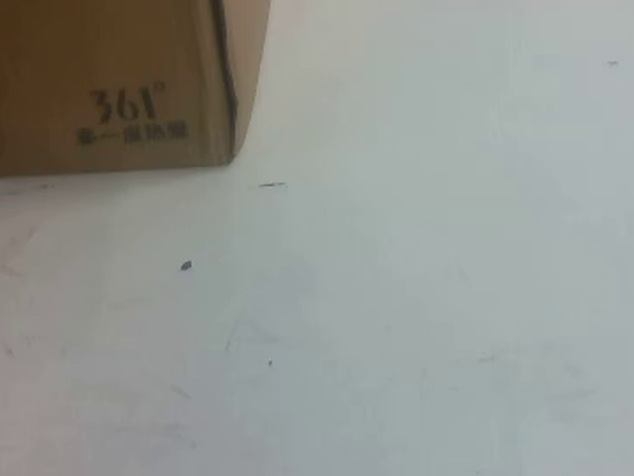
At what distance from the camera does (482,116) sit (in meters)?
0.389

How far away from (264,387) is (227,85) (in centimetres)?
11.5

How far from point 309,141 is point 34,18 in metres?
0.104

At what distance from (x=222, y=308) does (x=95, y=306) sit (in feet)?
0.128

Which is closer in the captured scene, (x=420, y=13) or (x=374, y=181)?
(x=374, y=181)

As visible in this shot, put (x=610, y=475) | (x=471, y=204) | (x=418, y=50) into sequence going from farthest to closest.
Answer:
(x=418, y=50) > (x=471, y=204) > (x=610, y=475)

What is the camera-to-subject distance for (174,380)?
0.301 metres

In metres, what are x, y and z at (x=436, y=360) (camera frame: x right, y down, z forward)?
(0.034, 0.035, 0.298)

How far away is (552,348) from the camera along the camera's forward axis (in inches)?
11.71

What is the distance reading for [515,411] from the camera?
281 millimetres

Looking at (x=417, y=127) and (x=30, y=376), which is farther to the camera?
(x=417, y=127)

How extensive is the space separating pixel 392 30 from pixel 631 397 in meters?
0.213

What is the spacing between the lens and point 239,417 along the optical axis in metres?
0.288

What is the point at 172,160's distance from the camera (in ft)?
1.230

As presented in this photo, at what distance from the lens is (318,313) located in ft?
1.038

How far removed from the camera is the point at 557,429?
0.903ft

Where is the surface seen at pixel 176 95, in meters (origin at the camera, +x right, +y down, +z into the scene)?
(-0.046, -0.047, 0.355)

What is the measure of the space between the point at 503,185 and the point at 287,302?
9.0 cm

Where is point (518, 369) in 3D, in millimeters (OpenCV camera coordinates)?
(57, 37, 293)

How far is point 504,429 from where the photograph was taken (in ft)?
0.908

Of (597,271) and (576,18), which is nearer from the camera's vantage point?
(597,271)

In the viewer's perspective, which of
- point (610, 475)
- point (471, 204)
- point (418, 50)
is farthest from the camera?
point (418, 50)

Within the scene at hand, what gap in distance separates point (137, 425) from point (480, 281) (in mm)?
111
